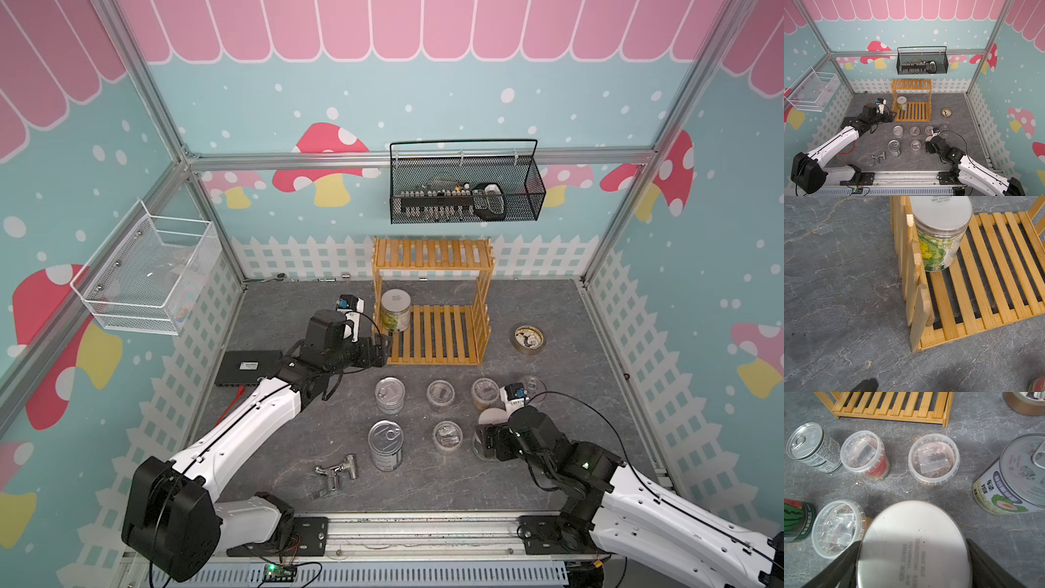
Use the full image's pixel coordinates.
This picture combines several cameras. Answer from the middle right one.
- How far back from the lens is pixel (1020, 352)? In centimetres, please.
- 30.2 cm
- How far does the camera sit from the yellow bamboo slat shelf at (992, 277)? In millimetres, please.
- 324 mm
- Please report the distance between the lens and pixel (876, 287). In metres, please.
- 0.331 m
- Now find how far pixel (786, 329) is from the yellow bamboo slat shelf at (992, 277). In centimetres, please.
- 28.8 cm
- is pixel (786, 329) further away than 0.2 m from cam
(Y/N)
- Y
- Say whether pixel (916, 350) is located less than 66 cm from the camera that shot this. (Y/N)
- Y
